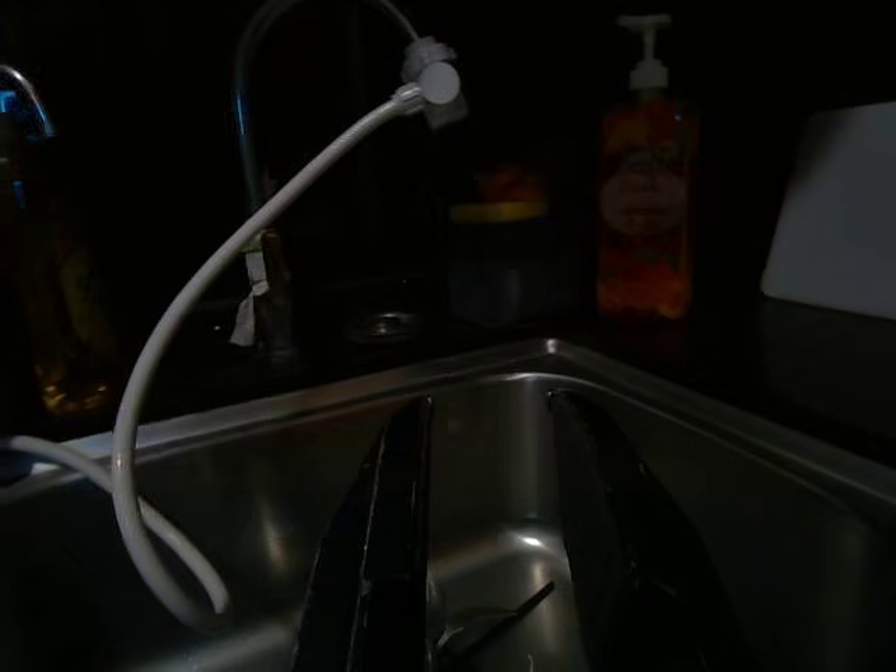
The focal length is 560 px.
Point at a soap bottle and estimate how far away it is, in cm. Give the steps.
Position in the image: (648, 136)
Edge pixels: (601, 166), (692, 169)
Size in pixels = √((692 − 601)² + (169 − 166)²) = 91 px
Real size ≈ 8.4 cm
Distance = focal length × real size / size in pixels = 560 × 8.4 / 91 = 51.7 cm
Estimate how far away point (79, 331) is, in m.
0.441
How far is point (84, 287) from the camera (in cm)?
43.9
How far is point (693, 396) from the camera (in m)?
0.432
